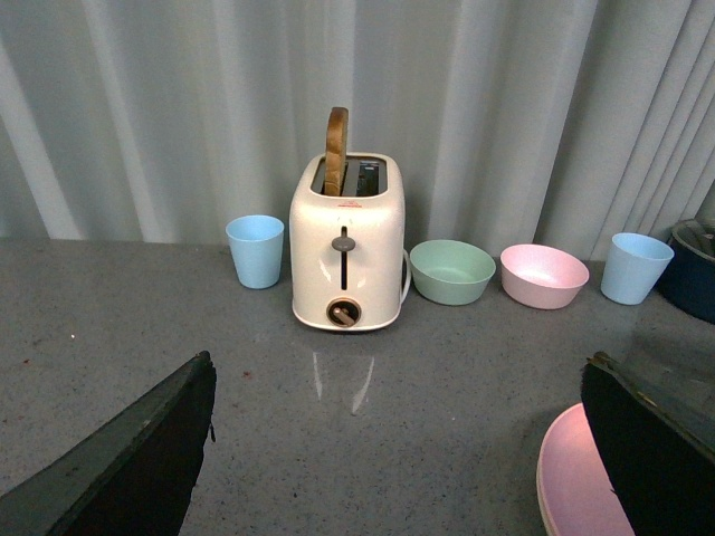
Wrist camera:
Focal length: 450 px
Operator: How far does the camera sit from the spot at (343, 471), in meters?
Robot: Roughly 0.386 meters.
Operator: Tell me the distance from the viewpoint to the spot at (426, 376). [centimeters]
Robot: Roughly 49.2 centimeters.
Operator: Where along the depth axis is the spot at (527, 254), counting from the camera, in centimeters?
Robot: Roughly 67.3 centimeters.
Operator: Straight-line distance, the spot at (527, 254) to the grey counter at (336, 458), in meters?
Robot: Roughly 0.437 meters.
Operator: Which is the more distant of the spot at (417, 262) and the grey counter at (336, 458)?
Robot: The spot at (417, 262).
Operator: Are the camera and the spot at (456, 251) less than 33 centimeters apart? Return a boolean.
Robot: False
